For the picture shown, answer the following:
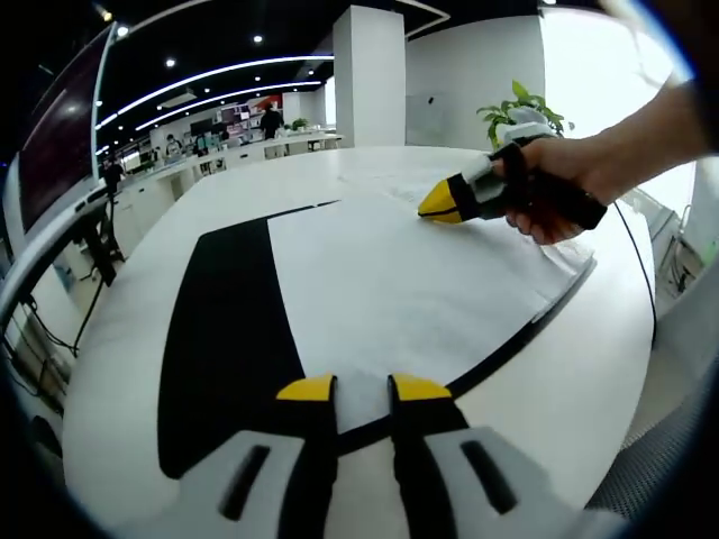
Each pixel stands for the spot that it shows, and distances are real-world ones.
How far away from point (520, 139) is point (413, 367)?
24.0 centimetres

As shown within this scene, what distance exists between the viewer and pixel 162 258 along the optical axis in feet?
0.82

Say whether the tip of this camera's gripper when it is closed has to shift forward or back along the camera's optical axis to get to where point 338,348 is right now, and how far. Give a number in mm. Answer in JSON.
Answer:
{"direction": "forward", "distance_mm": 25}

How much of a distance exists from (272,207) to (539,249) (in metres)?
0.39

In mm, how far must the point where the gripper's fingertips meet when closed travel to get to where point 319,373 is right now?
30

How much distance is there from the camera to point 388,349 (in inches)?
5.41

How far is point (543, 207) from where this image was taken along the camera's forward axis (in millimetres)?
182

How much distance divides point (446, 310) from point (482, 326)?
29 millimetres

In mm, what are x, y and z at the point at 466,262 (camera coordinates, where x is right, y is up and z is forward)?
(96, 6, 201)

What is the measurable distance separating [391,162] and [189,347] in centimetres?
69.0

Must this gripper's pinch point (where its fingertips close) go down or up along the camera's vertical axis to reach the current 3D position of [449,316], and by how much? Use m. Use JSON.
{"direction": "up", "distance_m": 0.026}

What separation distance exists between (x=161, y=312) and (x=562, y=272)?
15.80 inches

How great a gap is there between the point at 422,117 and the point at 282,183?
11.165 ft

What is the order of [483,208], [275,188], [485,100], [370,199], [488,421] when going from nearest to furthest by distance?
[488,421] < [483,208] < [370,199] < [275,188] < [485,100]

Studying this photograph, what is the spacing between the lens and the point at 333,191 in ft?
1.35

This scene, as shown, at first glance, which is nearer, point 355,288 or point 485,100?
point 355,288

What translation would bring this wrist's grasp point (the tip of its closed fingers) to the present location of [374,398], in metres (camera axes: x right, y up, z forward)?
(0.003, -0.010, -0.003)

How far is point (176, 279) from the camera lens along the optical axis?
0.21 metres

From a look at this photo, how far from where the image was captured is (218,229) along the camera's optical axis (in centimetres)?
30.6

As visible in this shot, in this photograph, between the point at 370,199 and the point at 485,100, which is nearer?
the point at 370,199

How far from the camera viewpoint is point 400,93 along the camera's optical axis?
7.826 feet

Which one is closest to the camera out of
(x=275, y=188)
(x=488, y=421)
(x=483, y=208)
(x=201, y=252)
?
(x=488, y=421)

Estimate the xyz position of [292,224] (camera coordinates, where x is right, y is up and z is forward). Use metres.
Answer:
(-0.090, 0.059, 0.296)

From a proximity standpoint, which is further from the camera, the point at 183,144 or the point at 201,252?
the point at 183,144

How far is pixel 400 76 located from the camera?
88.09 inches

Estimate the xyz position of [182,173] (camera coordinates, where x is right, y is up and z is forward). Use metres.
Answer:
(-2.305, 1.232, 2.202)

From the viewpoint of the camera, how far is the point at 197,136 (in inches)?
149.64
